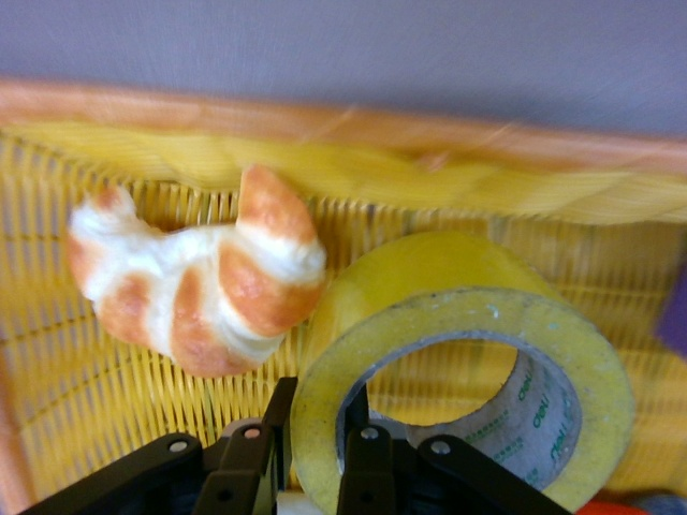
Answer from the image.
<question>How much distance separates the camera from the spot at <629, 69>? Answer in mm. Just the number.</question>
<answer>173</answer>
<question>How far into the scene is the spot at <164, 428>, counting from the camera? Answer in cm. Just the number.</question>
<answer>22.8</answer>
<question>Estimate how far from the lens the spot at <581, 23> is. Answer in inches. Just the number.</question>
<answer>6.6</answer>
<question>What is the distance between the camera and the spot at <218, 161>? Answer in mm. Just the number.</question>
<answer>149</answer>
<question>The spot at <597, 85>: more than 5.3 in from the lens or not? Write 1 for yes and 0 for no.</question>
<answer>1</answer>
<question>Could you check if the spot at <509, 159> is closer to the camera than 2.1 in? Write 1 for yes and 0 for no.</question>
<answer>0</answer>
